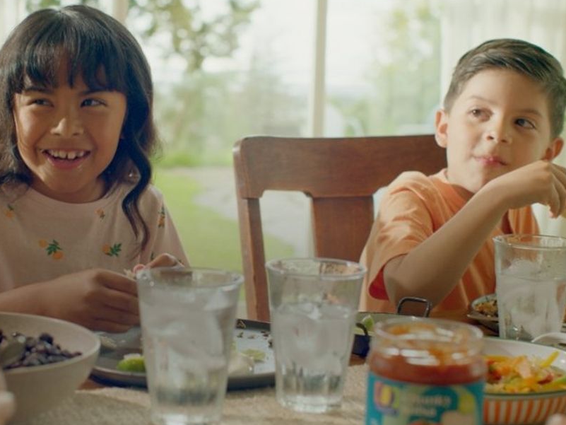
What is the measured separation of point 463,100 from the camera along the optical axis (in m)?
1.88

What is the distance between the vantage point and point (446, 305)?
1842 mm

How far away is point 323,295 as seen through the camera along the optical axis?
0.99m

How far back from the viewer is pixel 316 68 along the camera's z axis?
12.0 feet

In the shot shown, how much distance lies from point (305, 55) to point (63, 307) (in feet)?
8.35

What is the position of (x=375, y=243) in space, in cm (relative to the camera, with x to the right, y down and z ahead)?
(16, 5, 176)

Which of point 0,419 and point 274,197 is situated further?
point 274,197

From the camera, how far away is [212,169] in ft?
12.6

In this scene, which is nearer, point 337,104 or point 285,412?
point 285,412

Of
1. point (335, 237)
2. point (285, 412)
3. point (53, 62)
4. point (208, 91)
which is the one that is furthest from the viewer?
point (208, 91)

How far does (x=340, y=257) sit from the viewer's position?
1939 mm

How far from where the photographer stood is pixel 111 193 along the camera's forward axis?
1.81m

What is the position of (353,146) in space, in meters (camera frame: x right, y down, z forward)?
(0.14, -0.13, 1.96)

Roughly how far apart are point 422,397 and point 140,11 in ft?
9.22

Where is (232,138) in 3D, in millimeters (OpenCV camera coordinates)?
(-193, -281, 3843)

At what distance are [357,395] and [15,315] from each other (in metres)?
0.37

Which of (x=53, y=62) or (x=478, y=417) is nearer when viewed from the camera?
(x=478, y=417)

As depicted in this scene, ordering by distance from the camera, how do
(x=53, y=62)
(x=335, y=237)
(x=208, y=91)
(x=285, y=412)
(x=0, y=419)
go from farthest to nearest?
(x=208, y=91), (x=335, y=237), (x=53, y=62), (x=285, y=412), (x=0, y=419)

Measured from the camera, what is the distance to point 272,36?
146 inches

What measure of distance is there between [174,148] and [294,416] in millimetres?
2842

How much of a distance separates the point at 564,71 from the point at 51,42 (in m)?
2.63

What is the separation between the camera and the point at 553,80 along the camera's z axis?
1891 millimetres

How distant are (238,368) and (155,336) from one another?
18 centimetres
